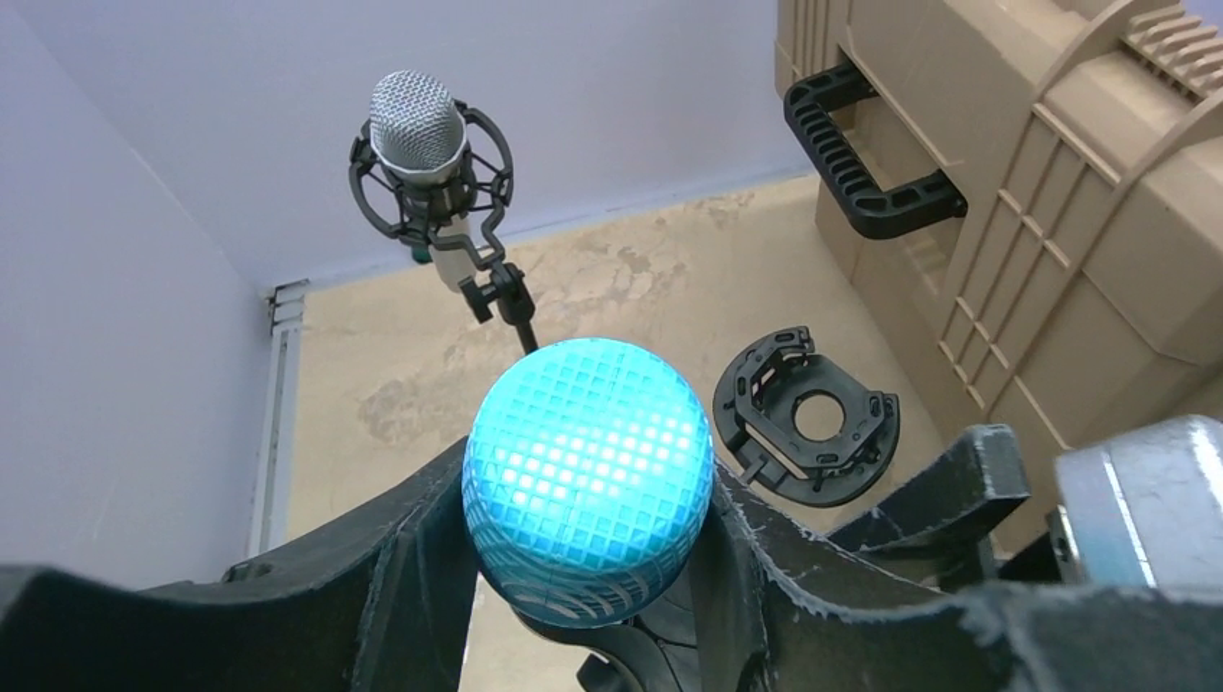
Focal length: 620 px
Check whether the width of the blue microphone at (587, 462) is under 3cm. (Y/N) N
